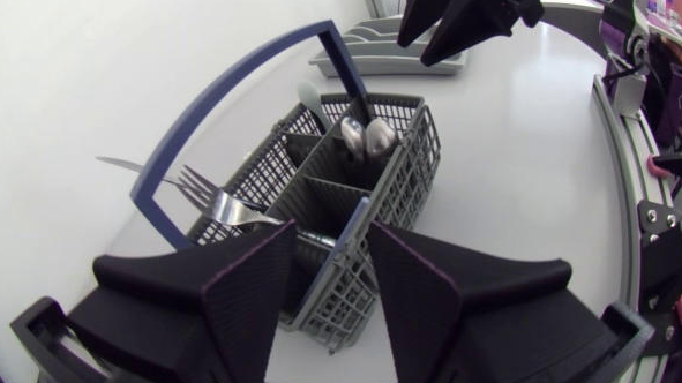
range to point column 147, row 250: 16.1 inches
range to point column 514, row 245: 8.6 inches
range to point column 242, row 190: 9.9 inches
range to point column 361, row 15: 44.2 inches
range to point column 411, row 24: 8.2 inches
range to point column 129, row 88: 17.6 inches
